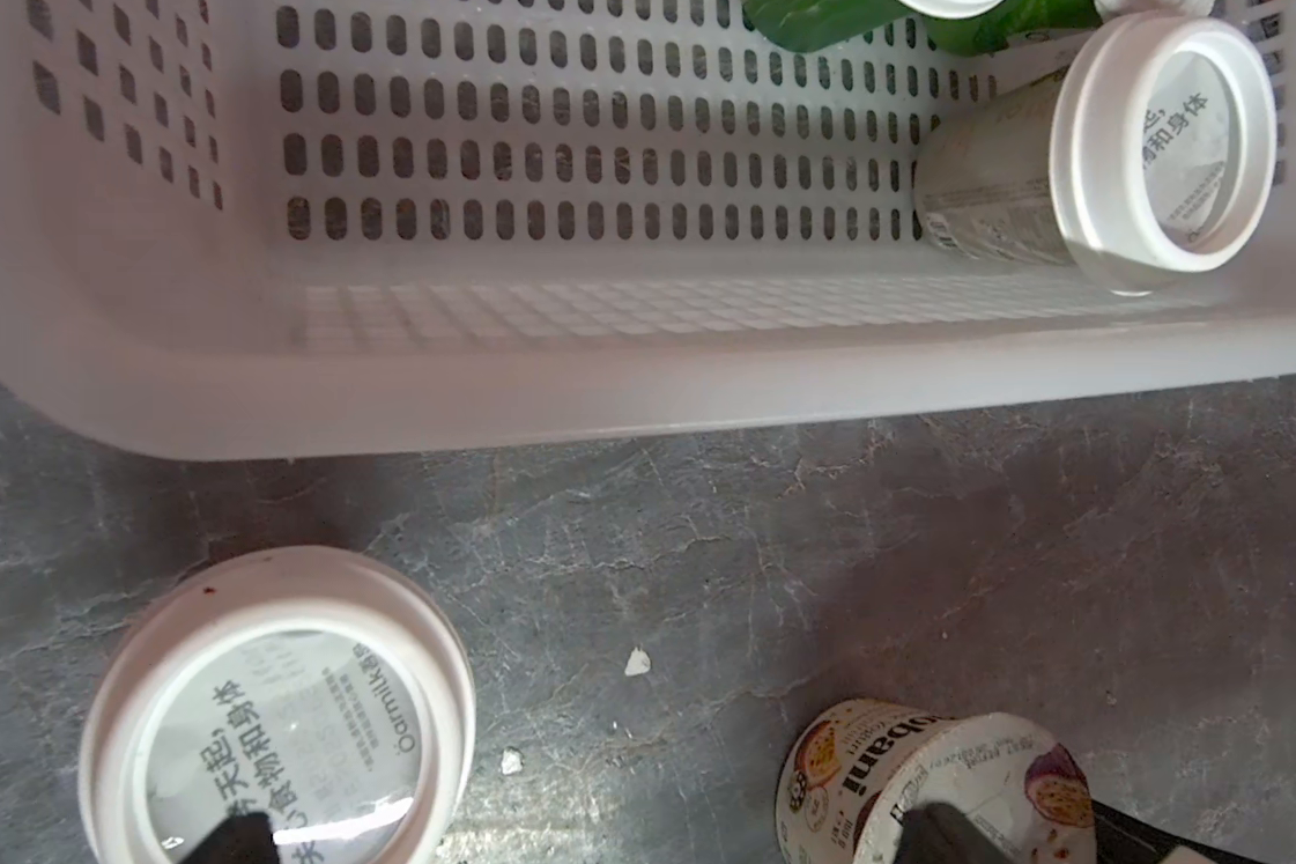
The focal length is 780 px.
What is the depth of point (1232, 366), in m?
0.19
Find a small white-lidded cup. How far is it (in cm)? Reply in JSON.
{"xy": [274, 750], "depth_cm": 15.4}
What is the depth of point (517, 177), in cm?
23.0
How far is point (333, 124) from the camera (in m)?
0.21
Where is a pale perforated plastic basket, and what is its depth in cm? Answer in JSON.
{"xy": [569, 389], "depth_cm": 13.3}
